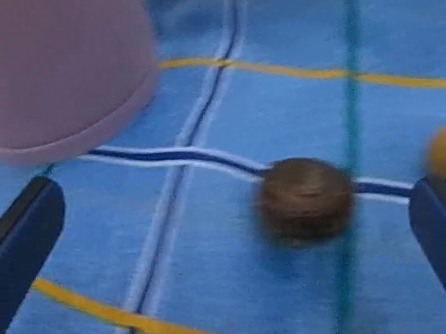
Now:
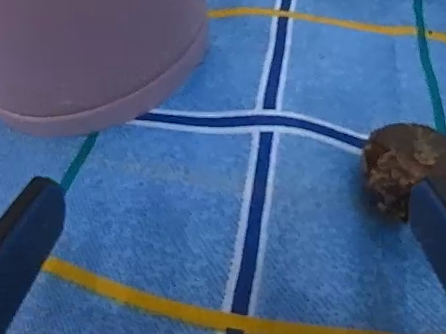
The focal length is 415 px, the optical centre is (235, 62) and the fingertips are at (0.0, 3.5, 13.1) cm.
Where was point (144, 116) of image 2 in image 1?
[92, 150]
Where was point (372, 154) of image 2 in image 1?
[267, 186]
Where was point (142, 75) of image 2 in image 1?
[91, 115]
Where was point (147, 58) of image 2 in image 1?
[92, 102]
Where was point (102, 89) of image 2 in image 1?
[59, 126]
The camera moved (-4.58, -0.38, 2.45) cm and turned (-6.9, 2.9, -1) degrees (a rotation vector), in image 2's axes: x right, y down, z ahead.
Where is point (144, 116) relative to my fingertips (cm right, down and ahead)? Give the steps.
Match in image 1: (92, 150)
Lens distortion: too large to triangulate
Depth ≈ 18.4 cm
Right of the camera = (x - centre x) * depth / focal length = (144 - 235) * 18.4 / 415 = -4.0 cm
Down from the camera = (y - centre y) * depth / focal length = (116 - 62) * 18.4 / 415 = 2.4 cm
Offset = (right, down, depth) - fingertips = (-4.0, 2.4, 18.4) - (0.0, 3.5, 13.1) = (-4.0, -1.1, 5.3) cm
If I closed now, would that point be between the fingertips? no
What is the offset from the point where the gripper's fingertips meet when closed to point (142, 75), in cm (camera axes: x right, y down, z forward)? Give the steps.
Match in image 1: (91, 115)
Lens distortion: too large to triangulate
Depth ≈ 17.7 cm
Right of the camera = (x - centre x) * depth / focal length = (142 - 235) * 17.7 / 415 = -4.0 cm
Down from the camera = (y - centre y) * depth / focal length = (75 - 62) * 17.7 / 415 = 0.6 cm
Offset = (right, down, depth) - fingertips = (-4.0, 0.6, 17.7) - (0.0, 3.5, 13.1) = (-4.0, -2.9, 4.6) cm
If I closed now, would that point be between the fingertips? no
